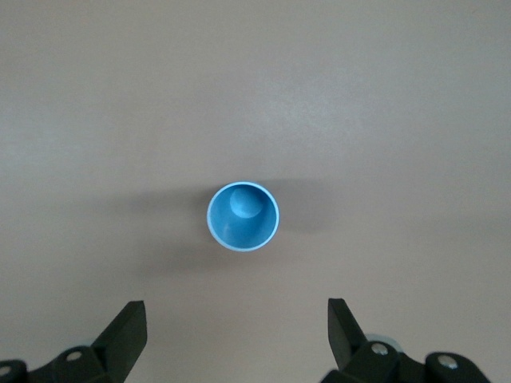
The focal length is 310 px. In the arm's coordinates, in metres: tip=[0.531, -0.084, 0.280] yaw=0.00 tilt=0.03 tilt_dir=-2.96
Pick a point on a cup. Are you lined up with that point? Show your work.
Cup: at (243, 215)
Going straight down, the gripper lands at: (253, 210)
Error right in the picture ≈ -0.014 m
Error up in the picture ≈ -0.008 m
Picture right, in the arm's axes = (cos(yaw), sin(yaw)) = (cos(0.00), sin(0.00)) = (1.000, 0.000)
Picture up, in the arm's axes = (-sin(yaw), cos(yaw)) = (0.000, 1.000)
Move = error right · picture right + error up · picture up = -0.014 · (1.000, 0.000) + (-0.008) · (0.000, 1.000) = (-0.014, -0.008) m
Goal = tip + move = (0.531, -0.084) + (-0.014, -0.008) = (0.517, -0.092) m
Distance to move = √((-0.014)² + (-0.008)²) = 0.016 m
Lined up (within 0.02 m)? 0.016 < 0.02, so yes
